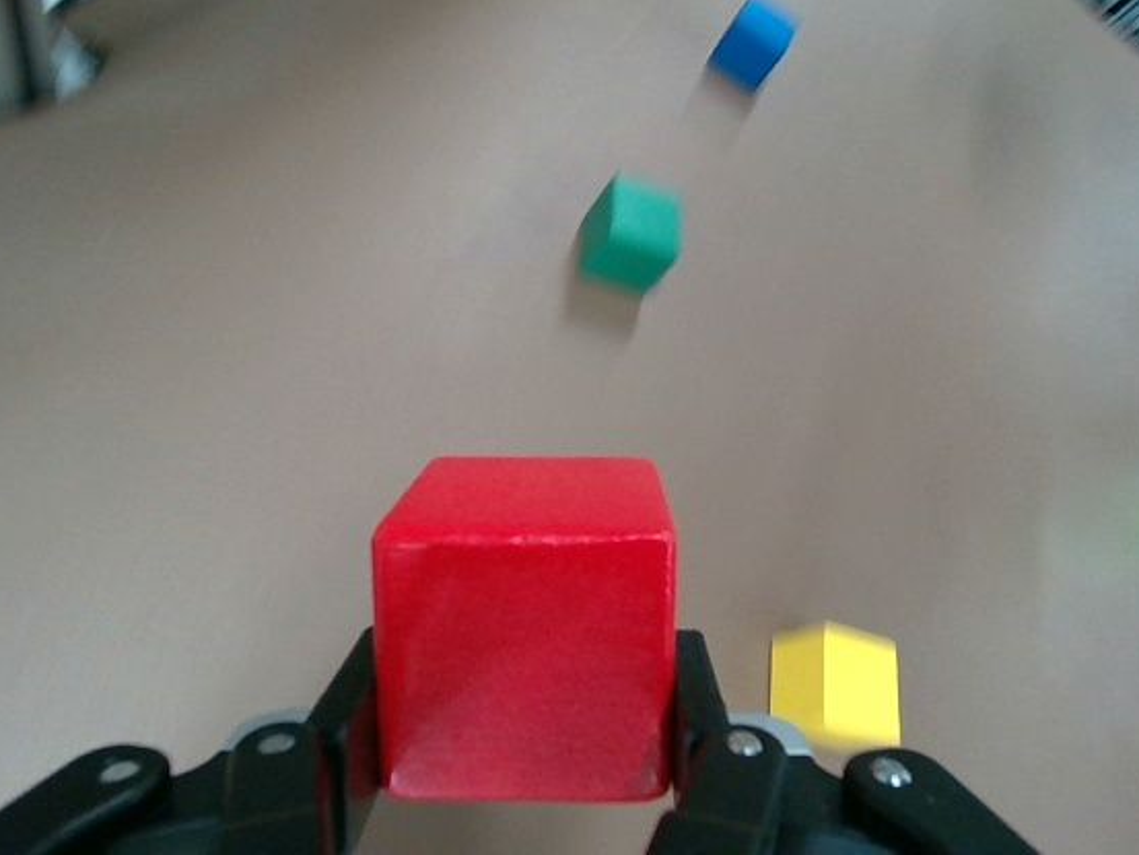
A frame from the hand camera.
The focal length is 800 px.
Grasp planning: width of the green cube at (631, 225), in centimeters? Answer in JSON.
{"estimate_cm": 6.4}

The block at (522, 567) width, in centimeters? Answer in JSON.
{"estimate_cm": 5.0}

Would you say the block at (522, 567) or the blue cube at (761, 36) is farther from the camera? Answer in JSON.
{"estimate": "blue cube"}

